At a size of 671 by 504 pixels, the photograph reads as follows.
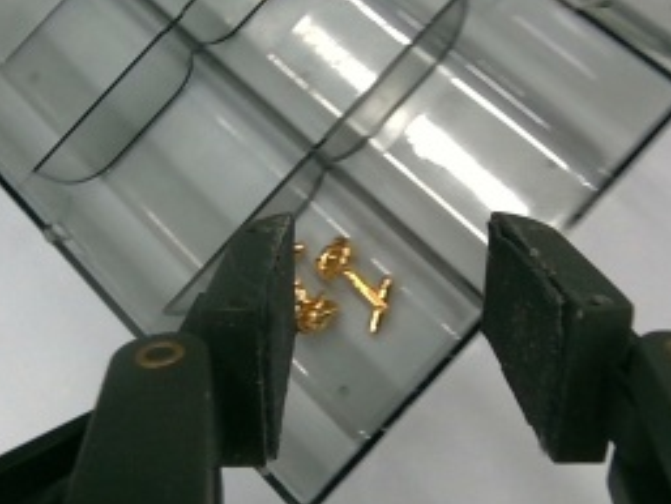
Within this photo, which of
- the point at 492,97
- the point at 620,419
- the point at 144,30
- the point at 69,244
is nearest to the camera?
the point at 620,419

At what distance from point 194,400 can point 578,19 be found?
0.523 feet

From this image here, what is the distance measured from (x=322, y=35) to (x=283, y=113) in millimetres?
28

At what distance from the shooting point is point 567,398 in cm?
7.4

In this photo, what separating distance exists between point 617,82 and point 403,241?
78 millimetres

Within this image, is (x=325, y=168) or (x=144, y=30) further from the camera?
(x=144, y=30)

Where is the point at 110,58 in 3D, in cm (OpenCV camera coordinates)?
(-7.6, -6.5, 19.4)

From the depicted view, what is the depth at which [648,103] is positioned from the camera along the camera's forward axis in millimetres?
158

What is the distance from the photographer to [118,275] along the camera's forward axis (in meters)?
0.18

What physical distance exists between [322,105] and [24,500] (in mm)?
137

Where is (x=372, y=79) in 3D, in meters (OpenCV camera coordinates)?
(0.011, -0.053, 0.173)

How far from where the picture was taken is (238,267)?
8.4 centimetres

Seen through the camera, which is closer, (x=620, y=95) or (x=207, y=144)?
(x=620, y=95)

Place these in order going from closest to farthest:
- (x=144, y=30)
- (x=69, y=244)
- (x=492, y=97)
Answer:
(x=69, y=244) < (x=492, y=97) < (x=144, y=30)

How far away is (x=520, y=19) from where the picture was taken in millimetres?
167

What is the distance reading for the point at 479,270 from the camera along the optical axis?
0.520 feet

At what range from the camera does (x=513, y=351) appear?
0.290ft

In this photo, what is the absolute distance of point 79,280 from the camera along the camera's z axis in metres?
0.19

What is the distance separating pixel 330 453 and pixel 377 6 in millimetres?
135

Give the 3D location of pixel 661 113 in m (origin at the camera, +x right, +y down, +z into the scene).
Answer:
(0.093, -0.039, 0.157)

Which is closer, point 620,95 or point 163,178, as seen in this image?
point 620,95

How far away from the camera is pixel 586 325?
2.76 inches
